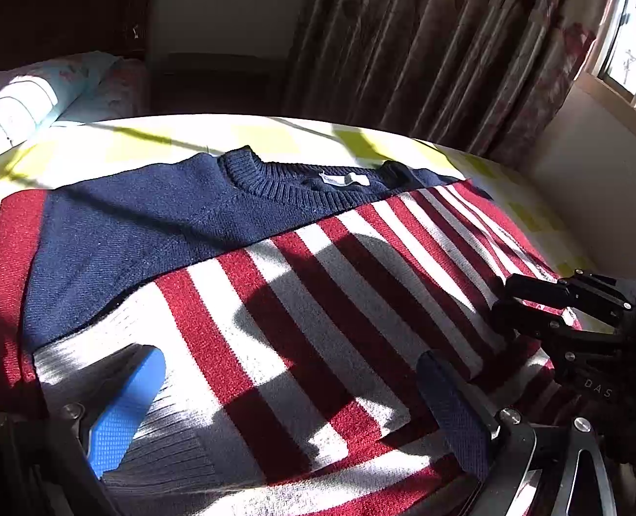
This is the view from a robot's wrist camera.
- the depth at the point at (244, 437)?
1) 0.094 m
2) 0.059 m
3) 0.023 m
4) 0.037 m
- 1
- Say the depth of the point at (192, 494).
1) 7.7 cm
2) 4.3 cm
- 1
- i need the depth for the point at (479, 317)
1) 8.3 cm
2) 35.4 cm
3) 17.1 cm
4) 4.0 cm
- 3
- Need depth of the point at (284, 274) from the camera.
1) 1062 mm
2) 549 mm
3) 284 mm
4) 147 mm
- 4
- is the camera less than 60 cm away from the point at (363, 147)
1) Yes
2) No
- 1
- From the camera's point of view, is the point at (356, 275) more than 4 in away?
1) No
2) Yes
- 2
